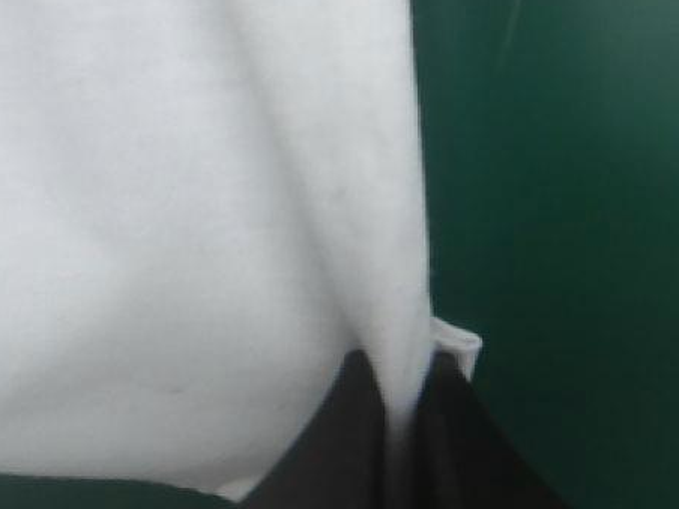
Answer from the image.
| the point at (23, 183) z-depth | 12.0 cm |
| the point at (86, 186) depth estimate | 11.9 cm |
| depth at the point at (637, 101) | 10.2 cm |
| the point at (494, 204) distance from viewpoint | 11.3 cm |
| distance camera to the point at (625, 502) | 13.4 cm |
| the point at (215, 66) depth | 10.7 cm |
| the point at (178, 201) depth | 11.7 cm |
